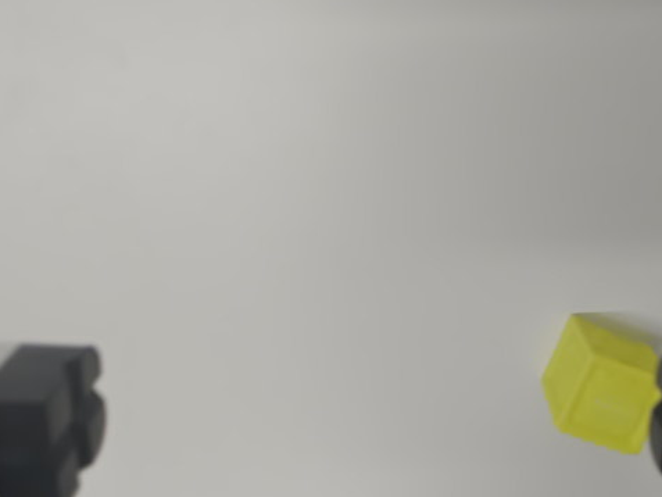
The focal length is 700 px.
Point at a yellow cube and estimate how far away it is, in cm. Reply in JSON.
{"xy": [601, 383], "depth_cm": 42.4}
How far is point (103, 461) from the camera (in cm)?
51.2
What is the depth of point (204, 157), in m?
0.451
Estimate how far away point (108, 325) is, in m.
0.484
